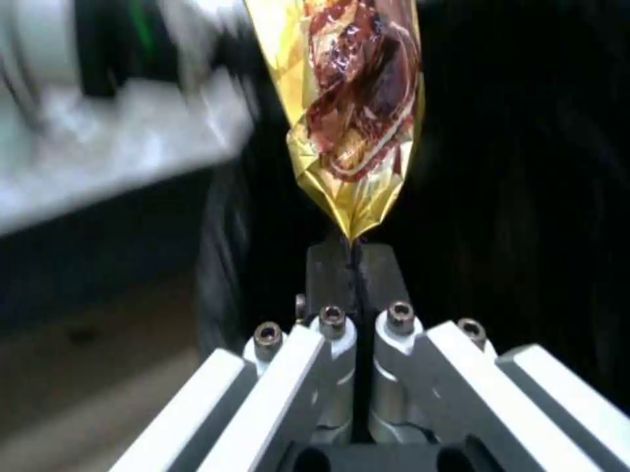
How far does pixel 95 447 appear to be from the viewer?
1.730 feet
